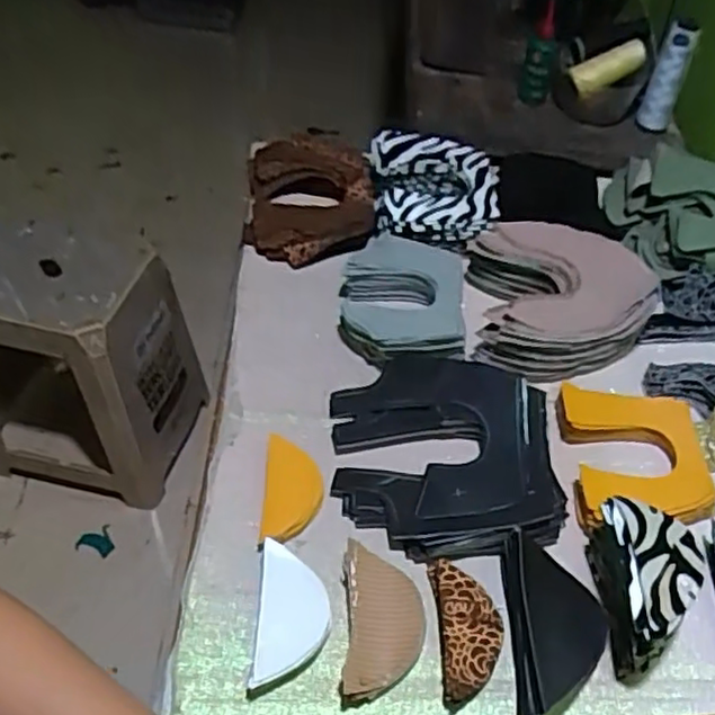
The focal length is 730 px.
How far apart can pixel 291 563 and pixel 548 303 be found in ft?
1.195

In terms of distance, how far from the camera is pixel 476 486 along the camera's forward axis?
23.64 inches

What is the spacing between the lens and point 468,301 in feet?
2.707

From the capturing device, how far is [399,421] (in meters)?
0.670

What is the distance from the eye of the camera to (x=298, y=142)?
3.068 ft

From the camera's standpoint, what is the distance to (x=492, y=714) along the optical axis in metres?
0.479

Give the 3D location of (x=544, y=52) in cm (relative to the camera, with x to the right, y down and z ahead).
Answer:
(25.3, -37.9, 107.3)

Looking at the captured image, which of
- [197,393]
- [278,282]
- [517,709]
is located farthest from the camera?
[197,393]

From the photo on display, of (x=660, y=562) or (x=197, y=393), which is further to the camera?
(x=197, y=393)

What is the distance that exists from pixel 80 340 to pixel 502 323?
0.762 metres

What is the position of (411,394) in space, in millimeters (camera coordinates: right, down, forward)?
(52, 40, 685)

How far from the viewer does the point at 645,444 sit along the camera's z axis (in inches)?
26.05

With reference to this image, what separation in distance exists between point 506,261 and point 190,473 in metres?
0.899

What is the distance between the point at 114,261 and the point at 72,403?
0.394 m

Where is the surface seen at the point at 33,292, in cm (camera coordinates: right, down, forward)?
(-52.3, -8.3, 133.9)

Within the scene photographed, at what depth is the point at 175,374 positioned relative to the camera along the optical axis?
141.1cm

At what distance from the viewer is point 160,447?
1.435 meters

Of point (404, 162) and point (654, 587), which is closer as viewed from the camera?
point (654, 587)

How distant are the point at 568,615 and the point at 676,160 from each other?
0.590 meters

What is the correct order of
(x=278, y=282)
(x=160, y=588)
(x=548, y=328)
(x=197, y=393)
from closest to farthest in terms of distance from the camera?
(x=548, y=328), (x=278, y=282), (x=160, y=588), (x=197, y=393)

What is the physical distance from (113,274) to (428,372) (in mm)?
817

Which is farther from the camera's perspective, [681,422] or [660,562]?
[681,422]

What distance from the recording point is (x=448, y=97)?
3.791 feet
